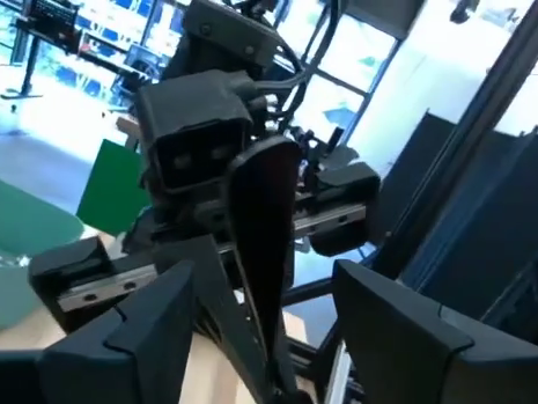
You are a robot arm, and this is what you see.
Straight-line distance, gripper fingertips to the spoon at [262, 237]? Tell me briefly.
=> The spoon at [262, 237] is located 20 mm from the end effector's fingertips.
